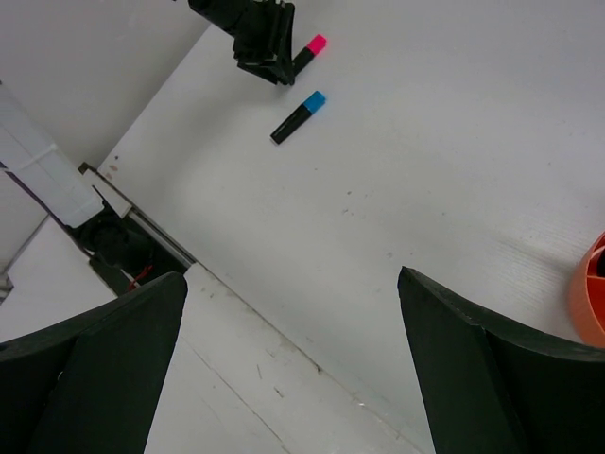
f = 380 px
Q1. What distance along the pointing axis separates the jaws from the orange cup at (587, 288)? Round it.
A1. Approx. 7 centimeters

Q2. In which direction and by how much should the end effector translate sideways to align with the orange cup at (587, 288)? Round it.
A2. Right: 23 centimeters

